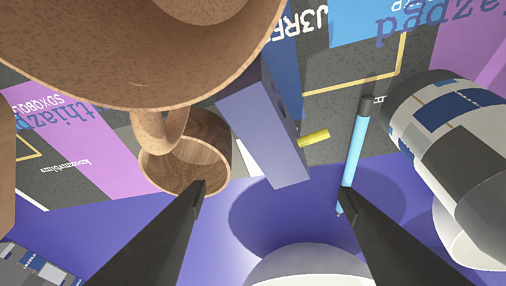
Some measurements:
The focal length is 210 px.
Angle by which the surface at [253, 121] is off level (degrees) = 0°
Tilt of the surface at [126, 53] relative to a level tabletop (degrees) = 87°
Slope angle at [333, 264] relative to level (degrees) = 65°
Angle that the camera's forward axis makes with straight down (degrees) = 39°
